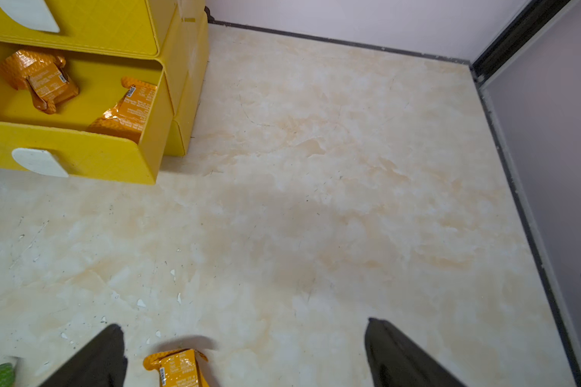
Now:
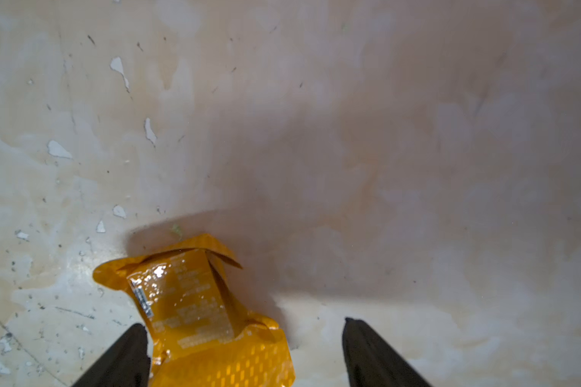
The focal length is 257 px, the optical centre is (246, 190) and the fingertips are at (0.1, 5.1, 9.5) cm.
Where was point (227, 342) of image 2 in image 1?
out of view
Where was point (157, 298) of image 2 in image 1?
[169, 374]
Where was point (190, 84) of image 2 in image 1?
[198, 281]
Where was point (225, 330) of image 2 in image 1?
out of view
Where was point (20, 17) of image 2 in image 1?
[143, 253]
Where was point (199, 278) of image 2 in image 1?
[189, 364]
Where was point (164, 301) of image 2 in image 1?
[171, 376]
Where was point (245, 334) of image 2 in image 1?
out of view
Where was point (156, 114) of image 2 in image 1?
[183, 291]
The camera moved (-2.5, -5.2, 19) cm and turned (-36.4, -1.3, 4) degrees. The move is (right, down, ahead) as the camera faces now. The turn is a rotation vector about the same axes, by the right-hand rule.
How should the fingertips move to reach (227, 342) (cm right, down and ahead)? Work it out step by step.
Match in image 1: out of view, so can't triangulate
Depth ≈ 11.5 cm
Right of the camera ≈ -0.9 cm
Down from the camera ≈ 6.4 cm
Offset = (right, down, depth) - fingertips = (-0.9, 6.4, 11.5) - (0.1, 5.1, 9.5) = (-1.0, 1.3, 2.0) cm
Is that point where the fingertips would close? no
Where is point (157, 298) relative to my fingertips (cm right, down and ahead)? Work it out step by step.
Match in image 1: (169, 374)
Lens distortion: small, but non-square pixels can throw off triangulation
Depth ≈ 10.8 cm
Right of the camera ≈ -3.8 cm
Down from the camera ≈ 4.2 cm
Offset = (right, down, depth) - fingertips = (-3.8, 4.2, 10.8) - (0.1, 5.1, 9.5) = (-3.9, -0.9, 1.3) cm
Is that point where the fingertips would close? maybe
